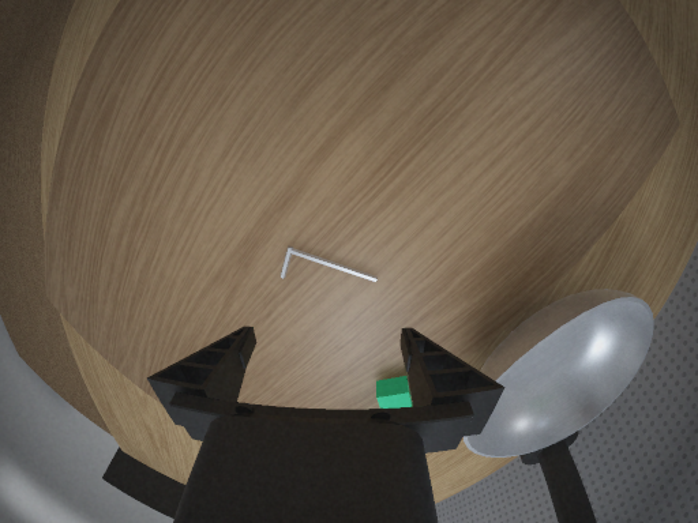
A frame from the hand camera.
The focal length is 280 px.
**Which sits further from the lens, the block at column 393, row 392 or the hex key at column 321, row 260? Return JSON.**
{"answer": "block"}

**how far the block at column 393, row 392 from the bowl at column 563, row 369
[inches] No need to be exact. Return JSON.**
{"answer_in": 7}

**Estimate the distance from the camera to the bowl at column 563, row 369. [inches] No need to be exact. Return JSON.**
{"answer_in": 8}

